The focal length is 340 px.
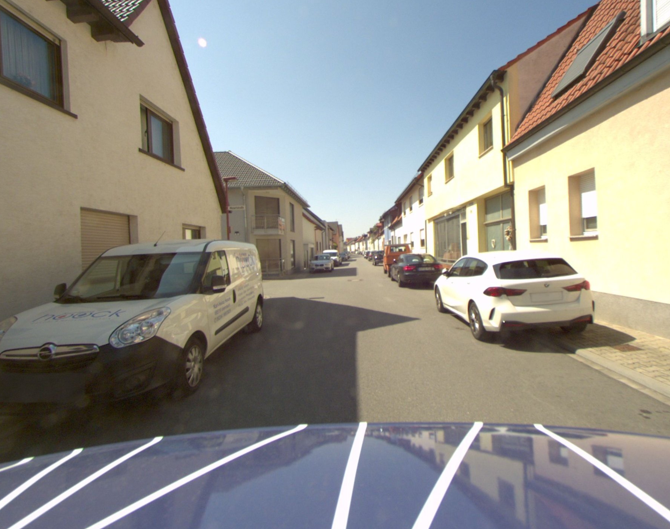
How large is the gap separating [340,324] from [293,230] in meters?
19.8

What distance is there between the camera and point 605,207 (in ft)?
18.4

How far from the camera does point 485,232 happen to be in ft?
40.6

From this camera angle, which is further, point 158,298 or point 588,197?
point 588,197

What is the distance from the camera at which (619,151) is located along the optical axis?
5216 millimetres

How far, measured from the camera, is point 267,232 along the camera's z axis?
74.2 feet

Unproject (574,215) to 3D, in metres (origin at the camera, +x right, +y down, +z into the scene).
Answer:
(5.00, -1.01, 6.66)

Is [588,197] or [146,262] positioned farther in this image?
[588,197]

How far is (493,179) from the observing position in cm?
1038

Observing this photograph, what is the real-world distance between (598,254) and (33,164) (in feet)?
31.2

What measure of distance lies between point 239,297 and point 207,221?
6662mm

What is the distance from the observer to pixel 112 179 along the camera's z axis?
728 cm

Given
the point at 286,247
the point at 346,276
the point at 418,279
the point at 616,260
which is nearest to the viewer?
the point at 616,260

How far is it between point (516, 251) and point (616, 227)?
3.86 m

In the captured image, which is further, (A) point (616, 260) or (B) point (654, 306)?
(A) point (616, 260)

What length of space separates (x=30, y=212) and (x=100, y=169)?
174 centimetres

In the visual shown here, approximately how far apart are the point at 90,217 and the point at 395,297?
28.8 feet

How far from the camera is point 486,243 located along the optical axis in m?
12.4

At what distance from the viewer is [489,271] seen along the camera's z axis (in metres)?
5.43

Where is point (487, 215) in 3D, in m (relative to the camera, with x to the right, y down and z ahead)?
(5.70, -1.79, 12.13)

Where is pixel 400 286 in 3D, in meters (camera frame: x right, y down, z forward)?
(2.69, 0.89, 13.54)

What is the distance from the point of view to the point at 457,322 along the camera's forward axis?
21.8 feet

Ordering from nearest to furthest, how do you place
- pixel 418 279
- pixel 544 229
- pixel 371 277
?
pixel 544 229 < pixel 418 279 < pixel 371 277
